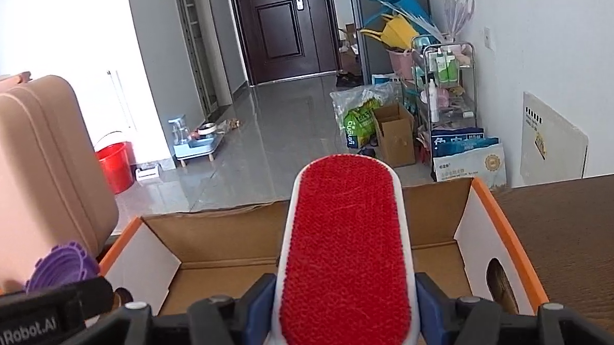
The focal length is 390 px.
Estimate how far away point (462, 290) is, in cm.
30.2
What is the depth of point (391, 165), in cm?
213.0
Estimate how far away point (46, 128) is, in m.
0.307
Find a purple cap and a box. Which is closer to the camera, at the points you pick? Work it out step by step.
Purple cap: pixel (66, 264), depth ≈ 17.1 cm
Box: pixel (394, 122), depth ≈ 202.5 cm
Depths: 17.1 < 202.5
Answer: purple cap
